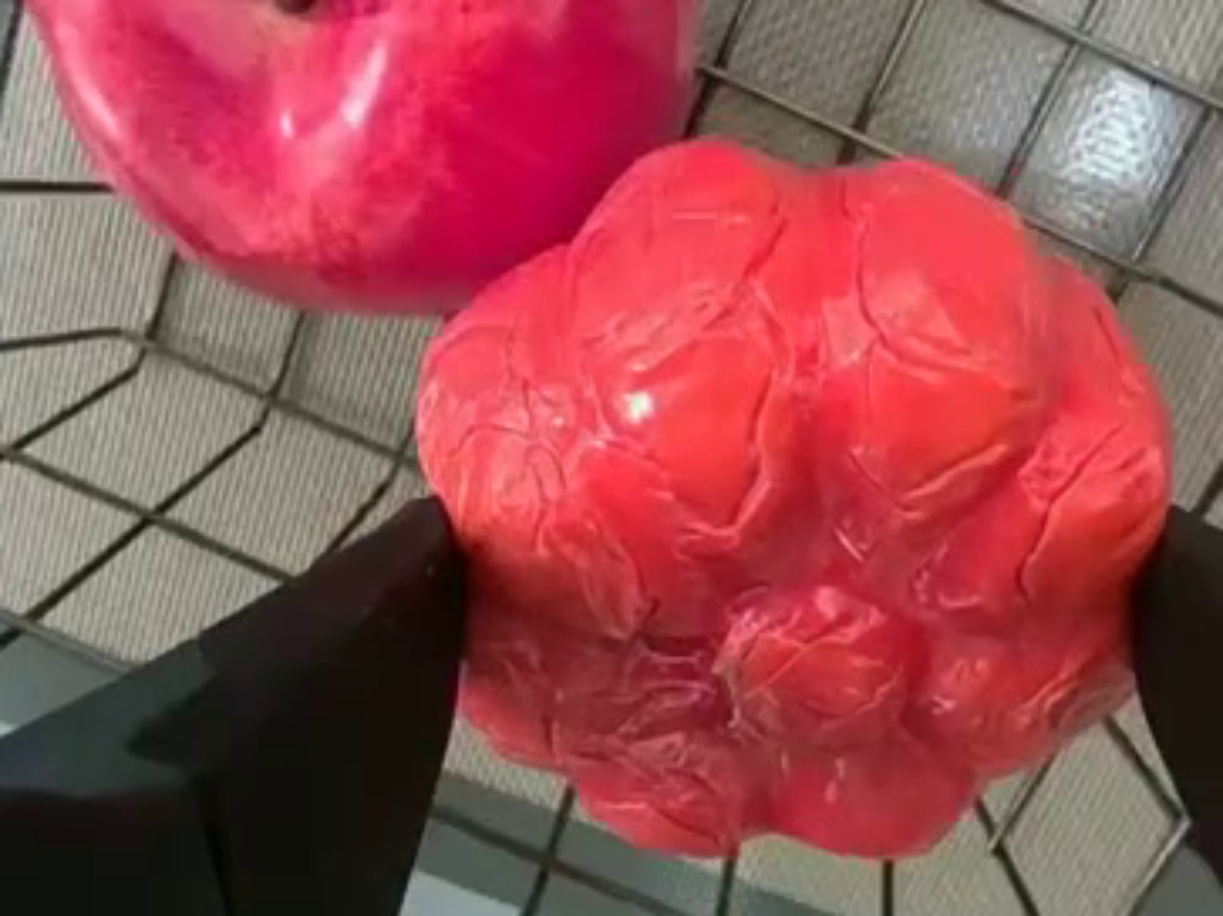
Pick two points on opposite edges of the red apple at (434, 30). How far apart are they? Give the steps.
Physical span ≈ 7.1 cm
Edge pixels: (35, 30), (695, 30)
Span in pixels = 695 - 35 = 660 px
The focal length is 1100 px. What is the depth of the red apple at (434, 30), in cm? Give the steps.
Distance from the camera = focal length * physical span / span in pixels = 1100 * 7.1 / 660 = 11.8 cm
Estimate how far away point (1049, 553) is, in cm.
9.1
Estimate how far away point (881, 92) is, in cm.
17.4
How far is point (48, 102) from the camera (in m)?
0.188
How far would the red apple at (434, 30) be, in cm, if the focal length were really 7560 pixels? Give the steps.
Distance from the camera = focal length * physical span / span in pixels = 7560 * 7.1 / 660 = 81.3 cm
